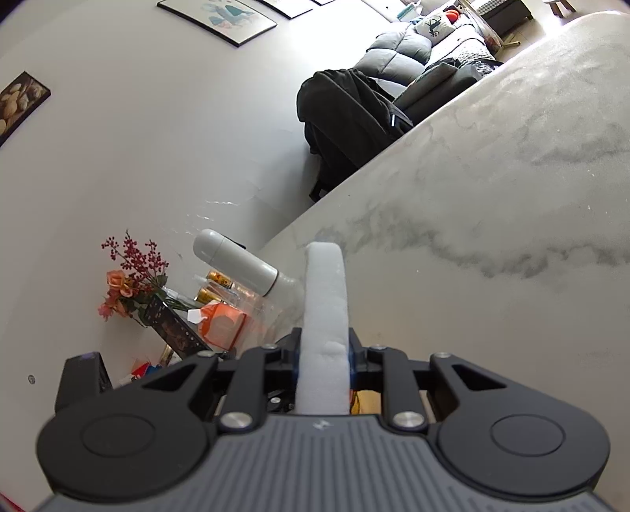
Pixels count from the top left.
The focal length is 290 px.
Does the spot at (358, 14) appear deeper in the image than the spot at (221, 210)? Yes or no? yes
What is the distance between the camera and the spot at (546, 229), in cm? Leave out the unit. 15.0
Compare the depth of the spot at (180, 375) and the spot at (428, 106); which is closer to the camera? spot at (180, 375)
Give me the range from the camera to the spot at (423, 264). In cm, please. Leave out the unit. 24.4
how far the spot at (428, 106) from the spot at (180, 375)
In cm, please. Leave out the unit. 116.9
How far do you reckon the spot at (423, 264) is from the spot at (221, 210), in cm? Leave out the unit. 96.6
